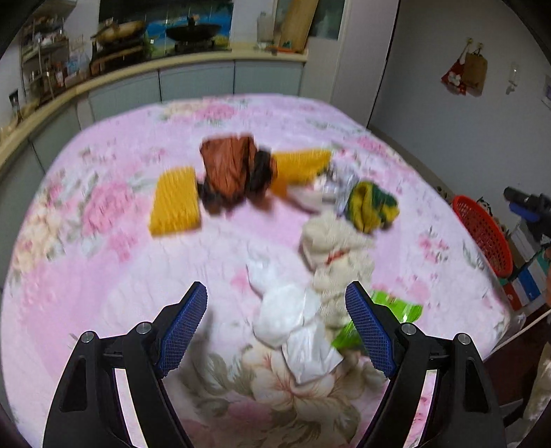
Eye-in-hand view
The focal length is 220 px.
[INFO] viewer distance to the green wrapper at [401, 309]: 12.9 cm
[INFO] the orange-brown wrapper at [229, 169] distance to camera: 19.1 cm
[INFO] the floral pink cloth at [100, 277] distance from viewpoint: 13.6 cm
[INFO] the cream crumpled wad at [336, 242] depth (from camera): 15.4 cm
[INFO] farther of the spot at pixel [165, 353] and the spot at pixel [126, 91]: The spot at pixel [126, 91]
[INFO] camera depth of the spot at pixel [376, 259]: 18.6 cm
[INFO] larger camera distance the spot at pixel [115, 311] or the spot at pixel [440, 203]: The spot at pixel [440, 203]
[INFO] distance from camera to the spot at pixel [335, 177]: 21.6 cm
